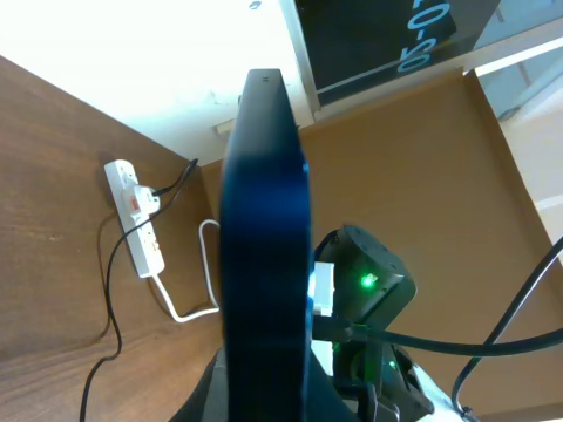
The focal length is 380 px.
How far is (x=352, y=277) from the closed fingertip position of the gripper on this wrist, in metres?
0.174

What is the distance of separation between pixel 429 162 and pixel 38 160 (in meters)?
0.862

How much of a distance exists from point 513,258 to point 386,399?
0.787 metres

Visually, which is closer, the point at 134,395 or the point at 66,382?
the point at 66,382

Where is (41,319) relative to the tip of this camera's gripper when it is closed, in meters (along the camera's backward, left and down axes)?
(-0.325, 0.268, 0.089)

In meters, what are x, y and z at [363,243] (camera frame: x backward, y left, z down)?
(-0.276, -0.058, 0.023)

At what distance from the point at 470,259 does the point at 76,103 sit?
35.86 inches

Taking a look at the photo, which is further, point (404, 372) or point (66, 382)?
point (66, 382)

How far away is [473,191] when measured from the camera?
0.953 m

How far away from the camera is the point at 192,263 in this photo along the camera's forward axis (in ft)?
2.854

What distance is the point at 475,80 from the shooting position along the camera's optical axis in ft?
3.185

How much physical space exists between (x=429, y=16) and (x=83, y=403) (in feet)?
2.984

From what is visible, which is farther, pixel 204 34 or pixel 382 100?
pixel 382 100

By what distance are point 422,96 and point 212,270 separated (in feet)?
2.341

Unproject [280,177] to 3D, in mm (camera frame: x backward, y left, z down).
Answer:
(-53, 0, -5)

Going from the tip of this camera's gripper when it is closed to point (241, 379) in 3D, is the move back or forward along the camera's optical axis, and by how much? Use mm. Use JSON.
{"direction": "back", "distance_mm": 38}

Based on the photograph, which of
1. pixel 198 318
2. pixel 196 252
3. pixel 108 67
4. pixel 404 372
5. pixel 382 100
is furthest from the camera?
pixel 382 100

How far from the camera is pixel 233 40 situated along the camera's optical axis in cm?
62.1

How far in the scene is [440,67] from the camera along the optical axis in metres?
1.027

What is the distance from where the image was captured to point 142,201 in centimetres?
62.4

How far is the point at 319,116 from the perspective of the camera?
1.074 m

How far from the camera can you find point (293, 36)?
2.326 feet

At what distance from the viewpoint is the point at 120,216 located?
2.085 ft

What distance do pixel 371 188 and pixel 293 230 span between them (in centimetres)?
99.8

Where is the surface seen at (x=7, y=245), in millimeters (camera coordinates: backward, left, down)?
(-407, 303, 38)

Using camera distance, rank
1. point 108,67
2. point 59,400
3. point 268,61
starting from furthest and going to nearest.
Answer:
point 268,61, point 108,67, point 59,400

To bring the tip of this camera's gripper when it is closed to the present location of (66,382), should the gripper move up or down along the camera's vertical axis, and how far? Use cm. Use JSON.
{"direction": "down", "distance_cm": 16.3}
